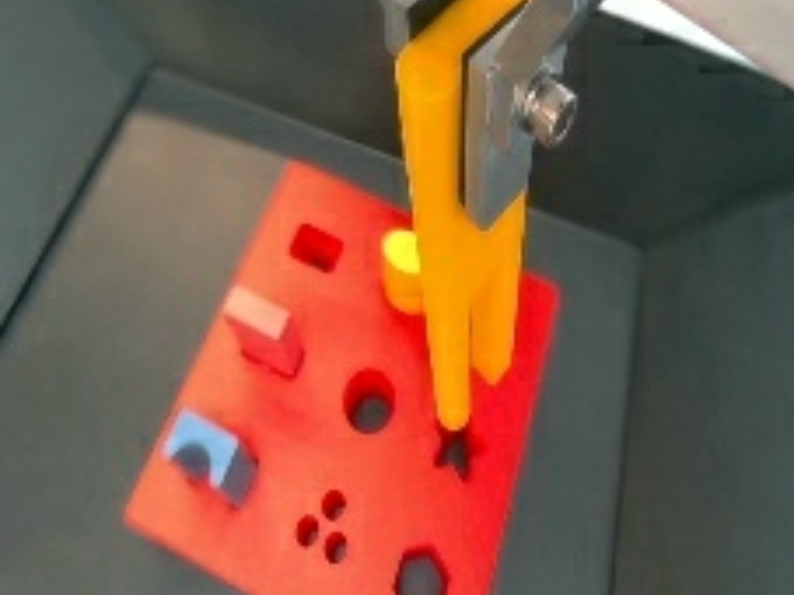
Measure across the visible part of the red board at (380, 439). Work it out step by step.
Actual span ≈ 22.5 cm
Edges: (201, 354), (508, 500)
Span in pixels = √((508 − 201)² + (500 − 354)²) = 340 px
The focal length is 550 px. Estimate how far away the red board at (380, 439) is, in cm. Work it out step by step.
Distance from the camera = focal length × actual span / span in pixels = 550 × 22.5 / 340 = 36.4 cm
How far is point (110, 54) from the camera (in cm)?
50.4
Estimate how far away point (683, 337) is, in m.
0.434
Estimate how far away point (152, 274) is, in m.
0.455
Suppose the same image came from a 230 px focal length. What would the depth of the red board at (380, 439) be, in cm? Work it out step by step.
Distance from the camera = focal length × actual span / span in pixels = 230 × 22.5 / 340 = 15.2 cm
